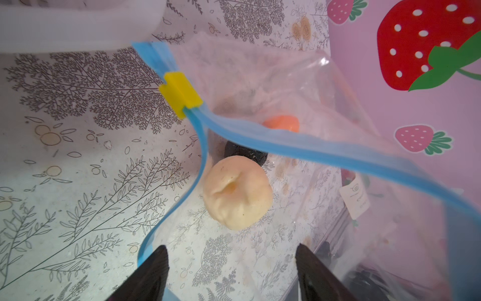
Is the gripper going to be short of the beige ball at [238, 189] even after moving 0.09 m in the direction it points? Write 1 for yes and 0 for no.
0
